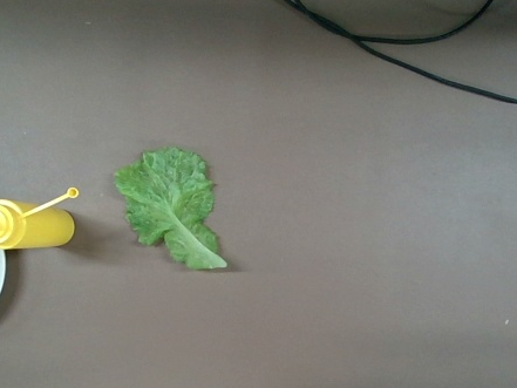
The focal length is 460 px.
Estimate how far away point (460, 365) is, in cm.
56.8
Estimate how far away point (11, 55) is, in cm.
56.0
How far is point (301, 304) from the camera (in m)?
0.57
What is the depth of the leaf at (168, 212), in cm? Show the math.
True size ≈ 13.8 cm
Edges: (158, 150), (177, 261)
Size in pixels = √((177 − 158)² + (261 − 150)²) = 113 px
Distance from the camera = focal length × true size / size in pixels = 460 × 13.8 / 113 = 56.2 cm
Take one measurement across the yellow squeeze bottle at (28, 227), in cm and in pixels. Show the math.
True size ≈ 4.6 cm
Edges: (25, 203), (32, 247)
Size in pixels = √((32 − 25)² + (247 − 203)²) = 45 px
